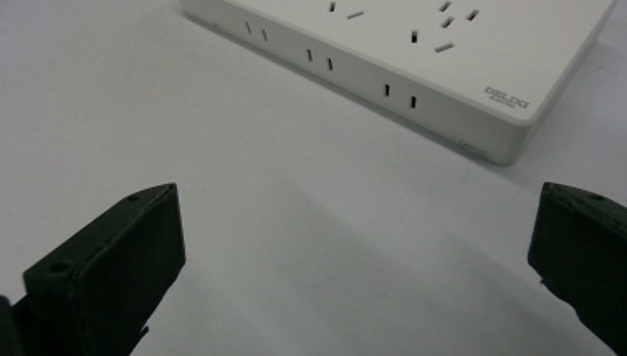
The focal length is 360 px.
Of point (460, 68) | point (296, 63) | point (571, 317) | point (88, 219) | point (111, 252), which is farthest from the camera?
point (296, 63)

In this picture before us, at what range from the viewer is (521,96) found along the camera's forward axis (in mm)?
122

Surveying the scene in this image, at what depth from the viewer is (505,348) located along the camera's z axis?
0.348ft

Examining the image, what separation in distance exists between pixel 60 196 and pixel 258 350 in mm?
120

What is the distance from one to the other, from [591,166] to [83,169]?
21.8 centimetres

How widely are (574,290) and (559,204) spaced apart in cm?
1.9

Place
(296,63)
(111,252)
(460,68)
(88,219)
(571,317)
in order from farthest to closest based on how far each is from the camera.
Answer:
(296,63), (88,219), (460,68), (571,317), (111,252)

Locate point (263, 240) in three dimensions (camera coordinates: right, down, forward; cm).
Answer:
(-1.9, 2.4, 13.8)

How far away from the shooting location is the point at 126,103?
0.194 metres

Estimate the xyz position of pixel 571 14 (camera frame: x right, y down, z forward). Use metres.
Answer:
(0.103, -0.065, 0.138)

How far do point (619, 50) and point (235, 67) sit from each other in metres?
0.183

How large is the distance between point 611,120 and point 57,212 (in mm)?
237

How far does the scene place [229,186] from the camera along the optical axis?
0.505 feet

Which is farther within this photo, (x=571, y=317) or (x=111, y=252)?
(x=571, y=317)

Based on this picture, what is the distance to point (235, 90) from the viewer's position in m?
0.184

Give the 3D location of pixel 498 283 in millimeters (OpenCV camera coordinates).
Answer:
(60, 34, 115)

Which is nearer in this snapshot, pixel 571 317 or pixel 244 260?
pixel 571 317

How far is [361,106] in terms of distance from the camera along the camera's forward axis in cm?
16.4

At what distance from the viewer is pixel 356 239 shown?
5.19 inches

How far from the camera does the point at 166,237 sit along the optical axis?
0.267ft

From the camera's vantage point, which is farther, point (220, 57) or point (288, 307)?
point (220, 57)

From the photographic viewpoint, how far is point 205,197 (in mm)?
153

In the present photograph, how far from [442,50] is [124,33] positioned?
0.648 ft
